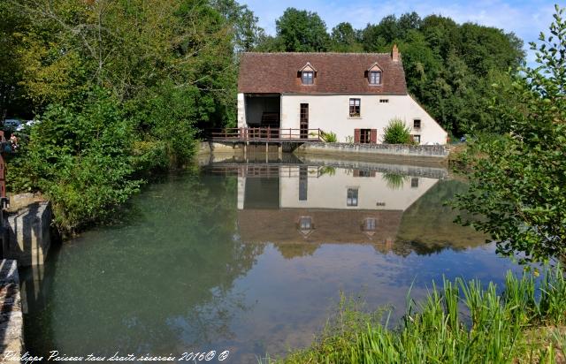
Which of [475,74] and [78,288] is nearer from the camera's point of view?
[78,288]

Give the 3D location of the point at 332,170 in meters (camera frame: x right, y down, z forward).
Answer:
(2.85, -0.63, 29.50)

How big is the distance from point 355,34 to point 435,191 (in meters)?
57.8

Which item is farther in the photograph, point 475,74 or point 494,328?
point 475,74

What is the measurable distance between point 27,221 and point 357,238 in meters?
8.14

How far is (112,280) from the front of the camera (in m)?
10.5

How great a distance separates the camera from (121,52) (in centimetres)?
1994

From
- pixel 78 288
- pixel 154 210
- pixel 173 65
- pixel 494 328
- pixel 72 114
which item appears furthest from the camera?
pixel 173 65

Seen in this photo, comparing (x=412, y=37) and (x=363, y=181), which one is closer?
(x=363, y=181)

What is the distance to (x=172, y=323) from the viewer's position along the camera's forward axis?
830 cm

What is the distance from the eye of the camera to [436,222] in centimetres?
1623

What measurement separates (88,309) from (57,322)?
28.1 inches

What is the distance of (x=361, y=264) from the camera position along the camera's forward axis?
11492mm

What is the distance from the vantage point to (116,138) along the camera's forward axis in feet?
44.4

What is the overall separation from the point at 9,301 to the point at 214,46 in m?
30.7

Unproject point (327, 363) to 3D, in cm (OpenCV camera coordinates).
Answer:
(45, 184, 525)

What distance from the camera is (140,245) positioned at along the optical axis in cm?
1300

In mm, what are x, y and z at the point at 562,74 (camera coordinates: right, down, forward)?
(3647, -1400, 6750)

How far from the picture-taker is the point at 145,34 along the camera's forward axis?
69.4 feet

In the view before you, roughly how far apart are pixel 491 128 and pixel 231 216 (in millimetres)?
22109

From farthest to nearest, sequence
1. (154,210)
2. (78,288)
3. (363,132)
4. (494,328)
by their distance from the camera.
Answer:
(363,132)
(154,210)
(78,288)
(494,328)

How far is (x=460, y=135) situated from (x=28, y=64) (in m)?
38.2

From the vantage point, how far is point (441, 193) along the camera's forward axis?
22.3 metres
